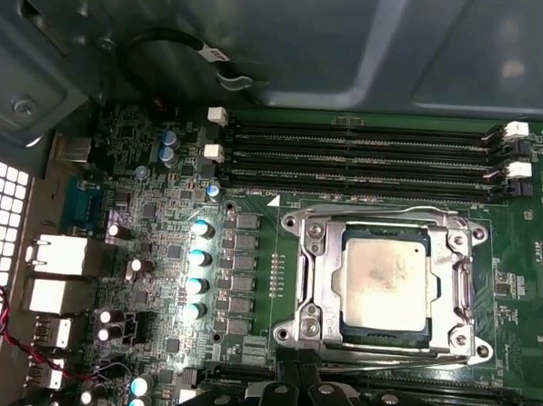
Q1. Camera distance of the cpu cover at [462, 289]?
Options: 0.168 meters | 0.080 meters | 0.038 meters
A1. 0.168 meters

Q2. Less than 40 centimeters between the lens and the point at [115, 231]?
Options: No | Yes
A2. Yes

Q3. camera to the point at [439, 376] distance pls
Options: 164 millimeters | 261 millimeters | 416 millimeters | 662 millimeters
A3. 164 millimeters

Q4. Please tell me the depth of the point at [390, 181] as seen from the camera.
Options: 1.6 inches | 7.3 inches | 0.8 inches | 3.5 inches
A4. 7.3 inches

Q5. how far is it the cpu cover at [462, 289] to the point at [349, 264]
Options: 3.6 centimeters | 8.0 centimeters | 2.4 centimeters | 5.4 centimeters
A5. 5.4 centimeters

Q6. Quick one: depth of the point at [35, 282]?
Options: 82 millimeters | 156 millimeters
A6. 156 millimeters

